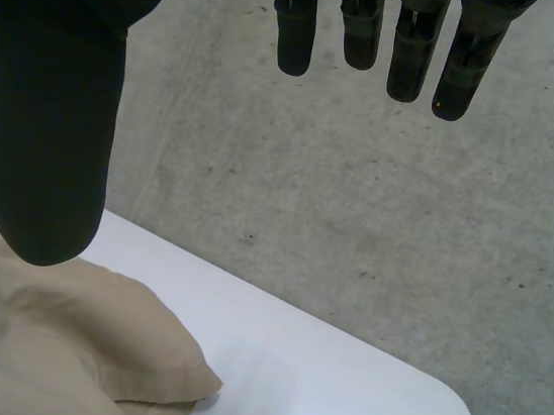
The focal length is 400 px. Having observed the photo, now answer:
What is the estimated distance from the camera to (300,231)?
687 millimetres

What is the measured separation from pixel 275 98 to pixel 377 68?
169mm

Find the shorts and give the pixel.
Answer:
(65, 364)

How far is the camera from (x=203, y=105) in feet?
2.227

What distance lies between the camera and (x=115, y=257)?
620 mm

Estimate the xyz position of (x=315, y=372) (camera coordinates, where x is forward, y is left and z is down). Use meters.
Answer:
(0.554, -0.054, 0.230)

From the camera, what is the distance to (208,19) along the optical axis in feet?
2.140

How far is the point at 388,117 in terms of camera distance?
24.80 inches

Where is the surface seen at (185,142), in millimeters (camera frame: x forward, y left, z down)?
(696, 159, -112)

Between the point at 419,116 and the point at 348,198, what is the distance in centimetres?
17.0

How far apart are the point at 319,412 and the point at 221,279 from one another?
0.926 feet

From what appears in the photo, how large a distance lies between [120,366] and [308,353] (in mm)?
287

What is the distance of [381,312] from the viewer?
2.252 ft

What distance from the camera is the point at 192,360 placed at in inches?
16.33

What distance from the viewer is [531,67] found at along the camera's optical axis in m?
0.580

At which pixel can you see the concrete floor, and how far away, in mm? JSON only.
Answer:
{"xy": [418, 242], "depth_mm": 656}
